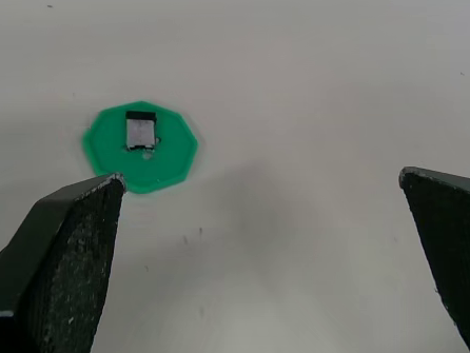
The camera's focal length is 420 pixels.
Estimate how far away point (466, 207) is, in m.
0.077
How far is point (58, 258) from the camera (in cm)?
6.5
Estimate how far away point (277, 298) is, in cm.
14.9
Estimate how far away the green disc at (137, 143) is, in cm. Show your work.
Real span ≈ 4.7 cm
Opposite edges: (94, 122), (189, 170)
Span in the image = √((189 - 94)² + (170 - 122)²) = 106 px
Depth = focal length · real span / span in the image = 420 · 4.7 / 106 = 18.6 cm
